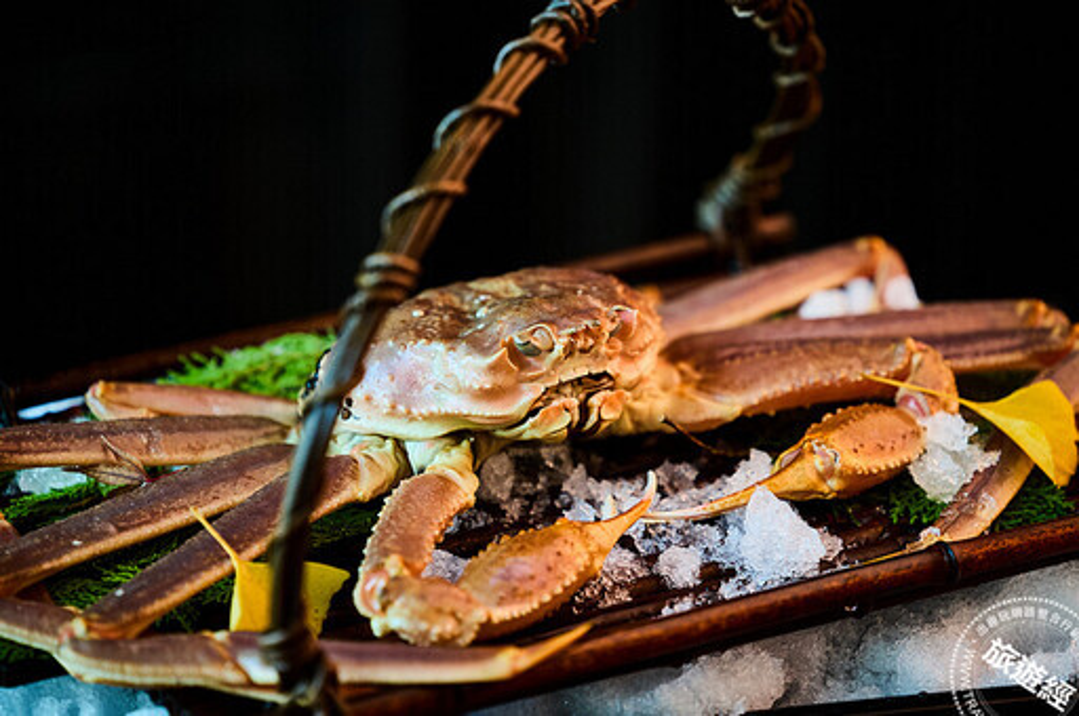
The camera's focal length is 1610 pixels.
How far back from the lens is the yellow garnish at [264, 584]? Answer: The yellow garnish at [264, 584] is at a depth of 20.5 inches.
